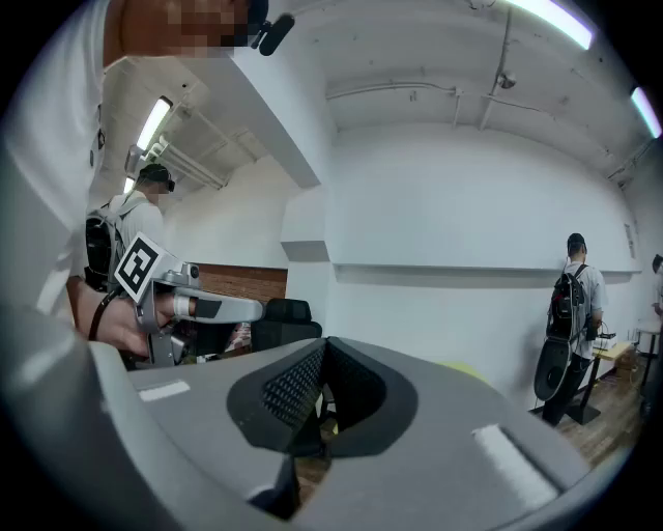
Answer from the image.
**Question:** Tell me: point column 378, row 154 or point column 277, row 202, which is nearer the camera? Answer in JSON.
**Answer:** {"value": "point column 378, row 154"}

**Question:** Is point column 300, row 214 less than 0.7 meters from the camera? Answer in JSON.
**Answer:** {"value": false}

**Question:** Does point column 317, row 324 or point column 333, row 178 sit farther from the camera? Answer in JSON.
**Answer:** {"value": "point column 333, row 178"}

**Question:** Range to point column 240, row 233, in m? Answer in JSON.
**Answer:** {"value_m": 1.79}

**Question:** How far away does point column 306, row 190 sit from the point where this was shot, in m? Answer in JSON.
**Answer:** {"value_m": 1.29}

